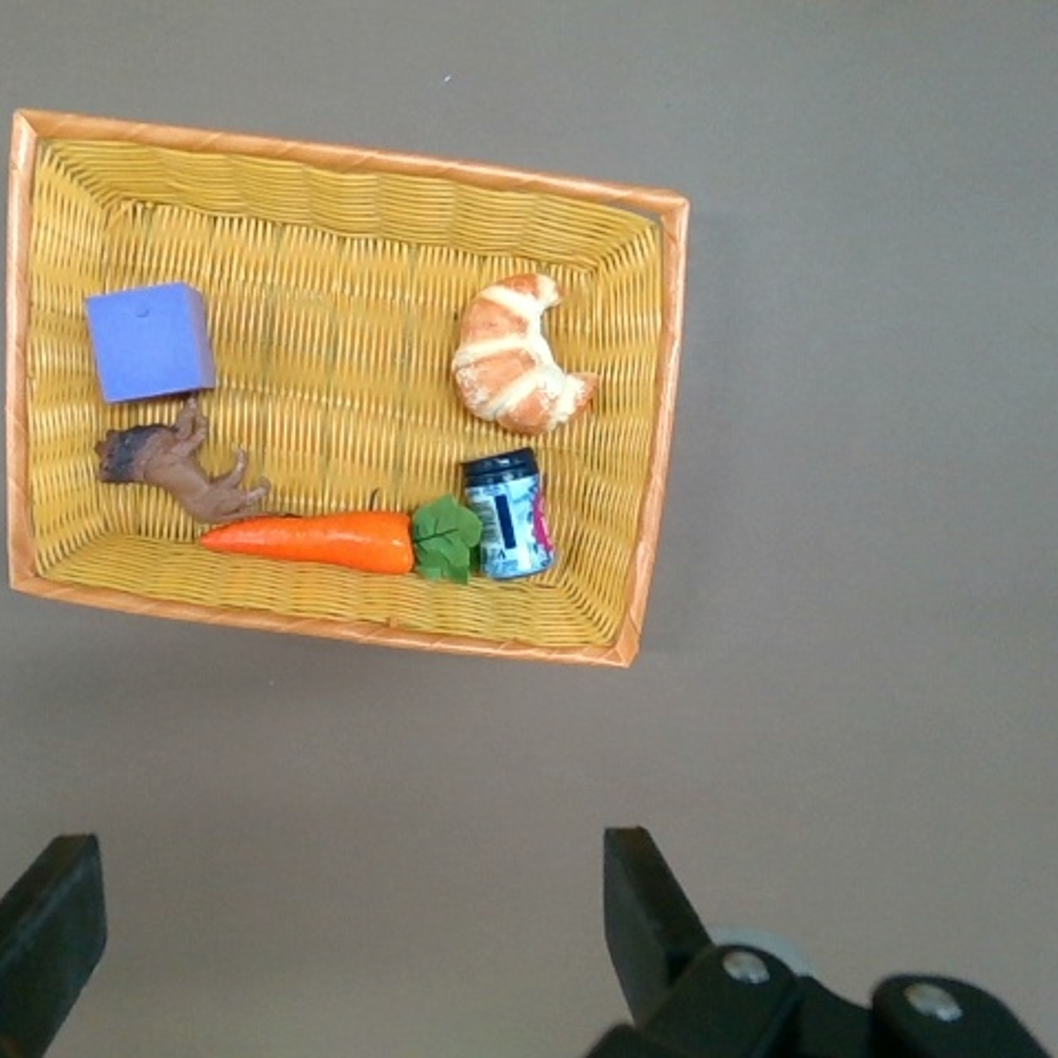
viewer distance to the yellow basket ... 54.4cm
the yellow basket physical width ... 38.6cm
